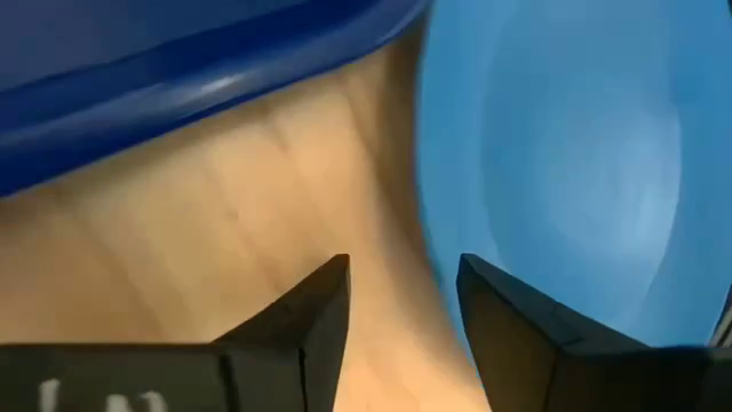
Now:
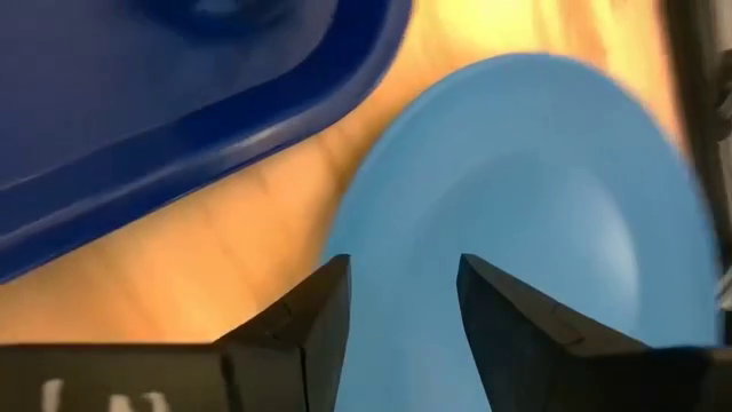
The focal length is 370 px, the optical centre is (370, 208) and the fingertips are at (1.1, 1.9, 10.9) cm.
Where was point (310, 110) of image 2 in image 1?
[323, 41]
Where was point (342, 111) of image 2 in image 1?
[365, 46]
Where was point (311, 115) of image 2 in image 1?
[325, 47]
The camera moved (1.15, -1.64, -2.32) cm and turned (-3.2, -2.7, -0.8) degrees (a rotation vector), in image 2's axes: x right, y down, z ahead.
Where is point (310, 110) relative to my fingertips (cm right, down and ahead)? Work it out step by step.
Match in image 1: (323, 41)
Lens distortion: small
With the camera's turn undone = (323, 41) rotated by (3.2, 2.7, 0.8) degrees = (342, 16)
Shift in y = 16 - 110 = -94 px
Pixels from centre = 16 - 208 = -192 px
Depth = (focal length * move down - pixels from centre * move ahead) / shift = (370 * (-1.64) - (-192) * (-2.32)) / (-94) = (-606.8 - 445.44) / (-94) = -1052.24 / (-94) = 11.2 cm
Right of the camera = (x - centre x) * depth / focal length = (310 - 370) * 11.2 / 370 = -1.8 cm
Down from the camera = (y - centre y) * depth / focal length = (110 - 208) * 11.2 / 370 = -3.0 cm
From the fingertips = (right, down, depth) - fingertips = (-1.8, -3.0, 11.2) - (1.1, 1.9, 10.9) = (-2.9, -4.9, 0.3) cm
Between the fingers? no
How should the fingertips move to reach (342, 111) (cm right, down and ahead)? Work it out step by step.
Match in image 1: (365, 46)
Lens distortion: small
With the camera's turn undone = (365, 46) rotated by (3.2, 2.7, 0.8) degrees = (385, 21)
Shift in y = 21 - 111 = -90 px
Pixels from centre = 21 - 208 = -187 px
Depth = (focal length * move down - pixels from centre * move ahead) / shift = (370 * (-1.64) - (-187) * (-2.32)) / (-90) = (-606.8 - 433.84) / (-90) = -1040.64 / (-90) = 11.6 cm
Right of the camera = (x - centre x) * depth / focal length = (342 - 370) * 11.6 / 370 = -0.9 cm
Down from the camera = (y - centre y) * depth / focal length = (111 - 208) * 11.6 / 370 = -3.0 cm
From the fingertips = (right, down, depth) - fingertips = (-0.9, -3.0, 11.6) - (1.1, 1.9, 10.9) = (-2.0, -4.9, 0.7) cm
Between the fingers? no
